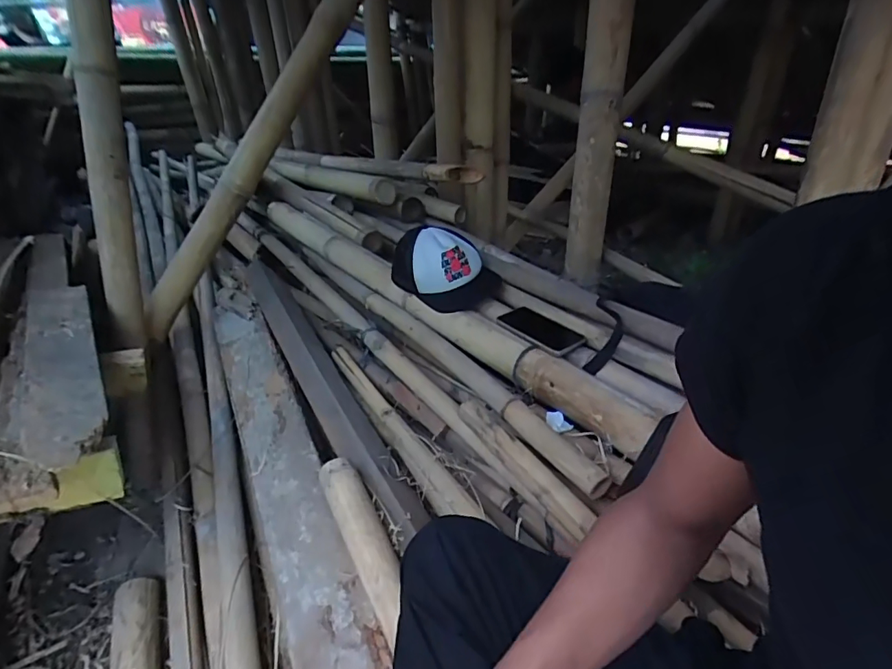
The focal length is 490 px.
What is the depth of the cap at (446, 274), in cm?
109.5
